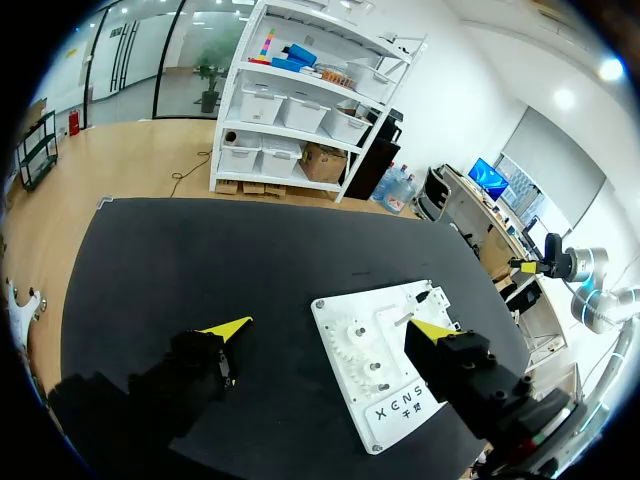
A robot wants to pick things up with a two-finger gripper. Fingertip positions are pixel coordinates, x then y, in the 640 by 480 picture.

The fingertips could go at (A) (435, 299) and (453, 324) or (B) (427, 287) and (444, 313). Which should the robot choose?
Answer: B

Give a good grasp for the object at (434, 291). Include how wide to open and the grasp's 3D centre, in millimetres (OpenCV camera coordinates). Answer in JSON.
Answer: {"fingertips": [[429, 284], [445, 317]], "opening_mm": 86, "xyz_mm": [236, 123, 409]}

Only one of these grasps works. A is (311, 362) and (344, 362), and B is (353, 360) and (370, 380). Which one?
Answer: B

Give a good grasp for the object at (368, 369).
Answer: [[360, 360], [364, 380]]

